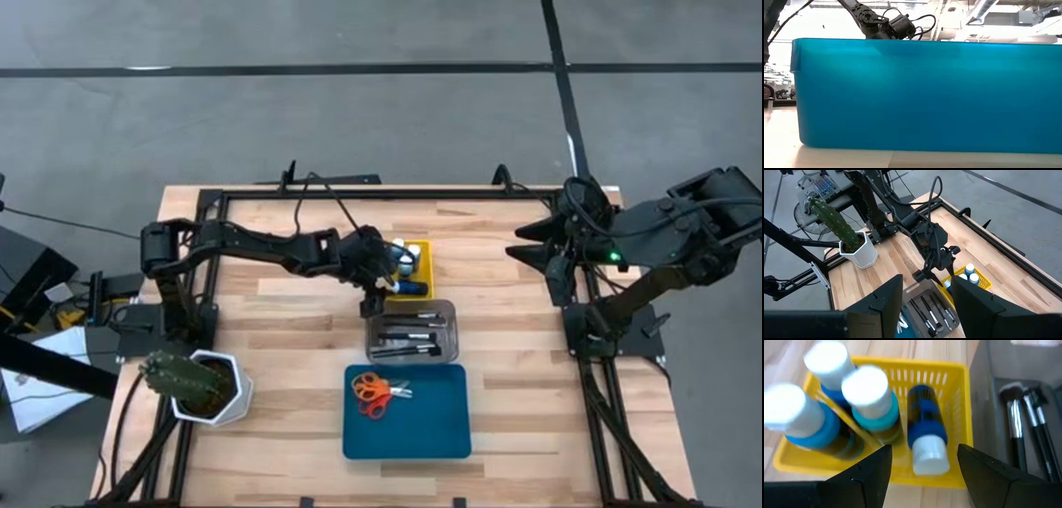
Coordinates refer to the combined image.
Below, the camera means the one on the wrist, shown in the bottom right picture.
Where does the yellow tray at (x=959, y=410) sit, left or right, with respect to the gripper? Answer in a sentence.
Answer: In this image, the yellow tray at (x=959, y=410) sits on the gripper's right.
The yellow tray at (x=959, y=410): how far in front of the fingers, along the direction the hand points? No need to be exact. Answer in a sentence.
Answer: The remaining forward travel before the fingers are even with the yellow tray at (x=959, y=410) is 0.04 meters.
